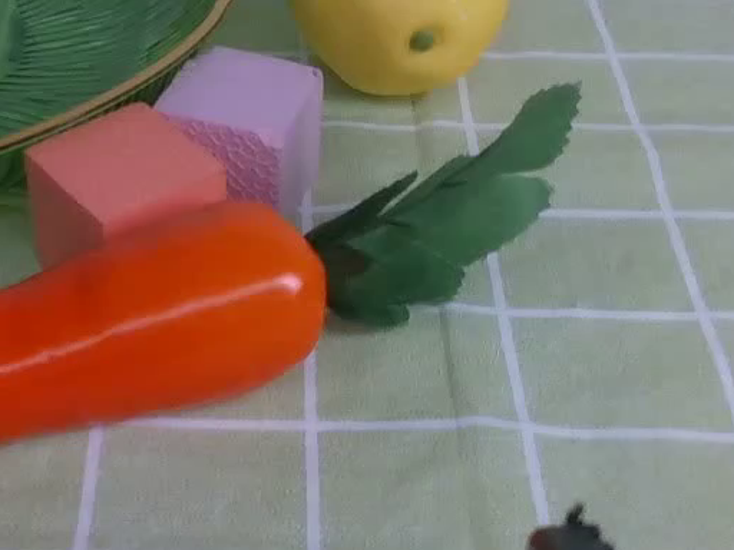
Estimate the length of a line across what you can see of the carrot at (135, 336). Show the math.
Real size ≈ 3.8 cm
Opposite edges: (104, 246), (161, 411)
Size in pixels = √((161 − 104)² + (411 − 246)²) = 175 px
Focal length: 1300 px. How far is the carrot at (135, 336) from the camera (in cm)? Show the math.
Distance from the camera = focal length × real size ÷ size in pixels = 1300 × 3.8 ÷ 175 = 28.2 cm
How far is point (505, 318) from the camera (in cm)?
31.4
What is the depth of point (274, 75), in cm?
33.2
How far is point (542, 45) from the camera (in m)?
0.41
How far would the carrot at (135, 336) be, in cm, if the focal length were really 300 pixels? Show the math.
Distance from the camera = focal length × real size ÷ size in pixels = 300 × 3.8 ÷ 175 = 6.5 cm
